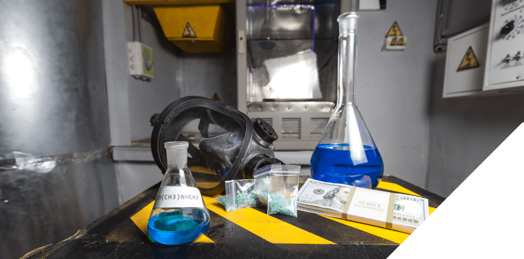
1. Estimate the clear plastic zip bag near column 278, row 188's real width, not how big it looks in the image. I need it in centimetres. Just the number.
5.1
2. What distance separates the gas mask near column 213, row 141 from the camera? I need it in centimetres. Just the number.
39.1
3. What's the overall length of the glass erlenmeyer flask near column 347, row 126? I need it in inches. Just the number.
9.2
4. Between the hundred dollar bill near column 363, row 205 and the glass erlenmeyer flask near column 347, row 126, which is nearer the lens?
hundred dollar bill
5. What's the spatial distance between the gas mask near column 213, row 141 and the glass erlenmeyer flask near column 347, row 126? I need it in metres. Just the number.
0.194
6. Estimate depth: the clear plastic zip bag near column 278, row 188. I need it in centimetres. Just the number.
32.1
